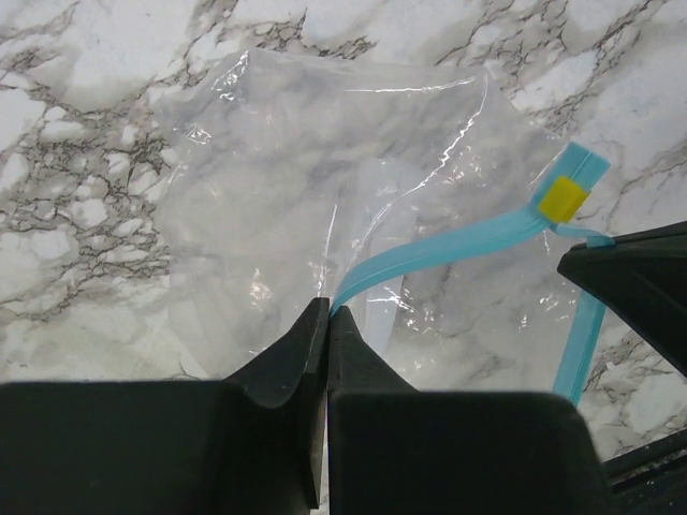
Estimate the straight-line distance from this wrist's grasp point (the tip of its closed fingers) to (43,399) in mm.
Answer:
118

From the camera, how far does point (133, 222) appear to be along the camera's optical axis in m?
0.333

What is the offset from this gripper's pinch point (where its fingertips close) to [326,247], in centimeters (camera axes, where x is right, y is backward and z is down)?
(-0.9, -18.0, -3.1)

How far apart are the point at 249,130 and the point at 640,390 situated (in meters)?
0.369

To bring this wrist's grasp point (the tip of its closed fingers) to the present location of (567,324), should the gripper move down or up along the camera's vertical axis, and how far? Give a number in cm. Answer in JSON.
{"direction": "down", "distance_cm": 3.0}

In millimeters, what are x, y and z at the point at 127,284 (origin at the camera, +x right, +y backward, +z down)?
(-177, -338, 18)

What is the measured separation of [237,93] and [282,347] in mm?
276

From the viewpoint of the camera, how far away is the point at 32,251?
0.339 m

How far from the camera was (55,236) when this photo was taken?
1.105 feet

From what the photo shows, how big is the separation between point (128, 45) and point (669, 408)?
0.511 m

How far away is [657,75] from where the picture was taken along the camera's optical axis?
0.308m

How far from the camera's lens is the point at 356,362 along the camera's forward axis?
9.1cm

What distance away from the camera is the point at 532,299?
327 mm

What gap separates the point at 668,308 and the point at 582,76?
213mm

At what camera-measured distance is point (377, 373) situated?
3.34 inches

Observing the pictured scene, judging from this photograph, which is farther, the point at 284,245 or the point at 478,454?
the point at 284,245

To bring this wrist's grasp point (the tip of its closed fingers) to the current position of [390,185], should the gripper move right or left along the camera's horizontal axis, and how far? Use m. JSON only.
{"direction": "right", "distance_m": 0.040}

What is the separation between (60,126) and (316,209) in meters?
0.213

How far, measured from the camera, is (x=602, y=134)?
31.3 cm

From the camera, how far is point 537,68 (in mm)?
311

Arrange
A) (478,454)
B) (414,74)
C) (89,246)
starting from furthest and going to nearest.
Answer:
(89,246), (414,74), (478,454)

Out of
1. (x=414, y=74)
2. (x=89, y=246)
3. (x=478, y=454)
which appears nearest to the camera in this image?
(x=478, y=454)

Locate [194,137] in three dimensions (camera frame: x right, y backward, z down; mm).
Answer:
(-118, -325, -97)

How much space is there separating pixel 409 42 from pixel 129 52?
21.5 cm

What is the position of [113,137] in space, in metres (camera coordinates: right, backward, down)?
(-0.183, -0.328, -0.098)

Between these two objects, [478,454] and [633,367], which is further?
[633,367]
